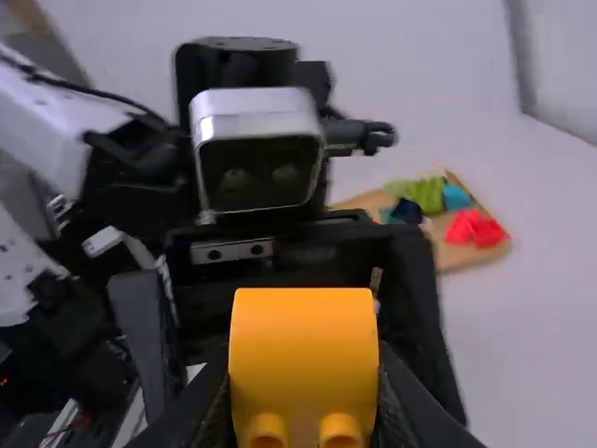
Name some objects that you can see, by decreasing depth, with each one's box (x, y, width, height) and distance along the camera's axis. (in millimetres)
- teal block: [443, 184, 29, 27]; 534 mm
- dark blue object: [390, 198, 33, 26]; 530 mm
- wooden tray: [332, 171, 180, 102]; 467 mm

